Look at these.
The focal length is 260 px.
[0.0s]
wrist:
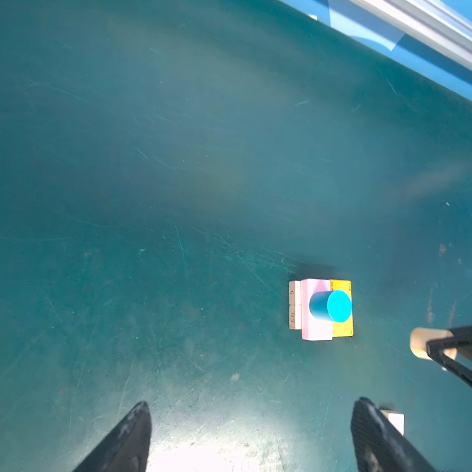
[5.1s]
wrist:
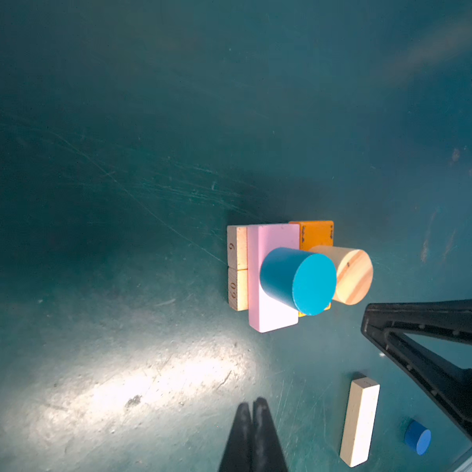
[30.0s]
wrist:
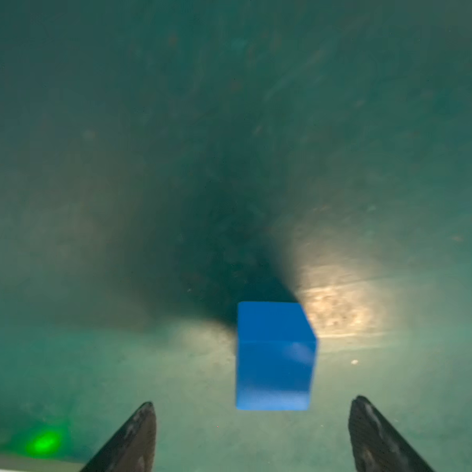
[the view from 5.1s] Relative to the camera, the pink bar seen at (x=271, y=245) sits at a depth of 156 millimetres.
